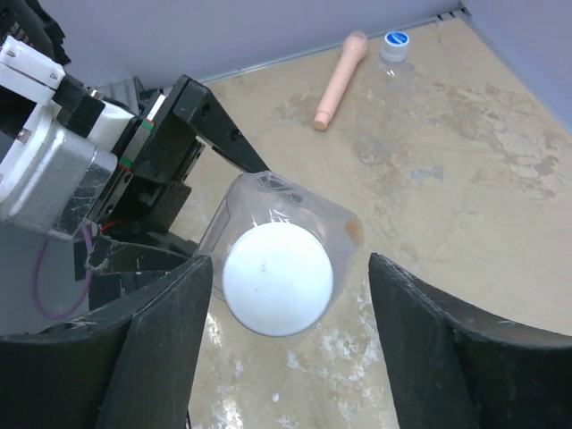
From the jaws, how far left or right is the small bottle near (393, 55)? A rough figure will do. Say it as you would aloud. twelve centimetres right
How much further along its pointing direction must the tool tip go to reach the level of the small bottle near (393, 55)? A rough figure will do. Say it as you would aloud. thirty-four centimetres
Is the white cap near (276, 278) less than 2 centimetres away from the gripper tips or not? nope
